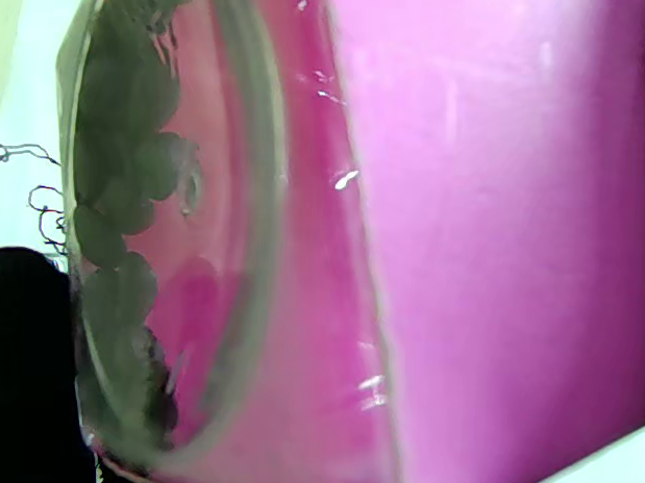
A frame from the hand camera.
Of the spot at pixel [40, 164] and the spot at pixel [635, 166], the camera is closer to the spot at pixel [635, 166].
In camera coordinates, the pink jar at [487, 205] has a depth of 2.5 in.
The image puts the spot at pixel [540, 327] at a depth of 2.5 in.
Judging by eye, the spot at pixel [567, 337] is 2.6 in from the camera.
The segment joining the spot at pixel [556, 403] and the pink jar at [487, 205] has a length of 0.9 in.
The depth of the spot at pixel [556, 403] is 2.6 in.
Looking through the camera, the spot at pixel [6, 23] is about 24.0 in away.
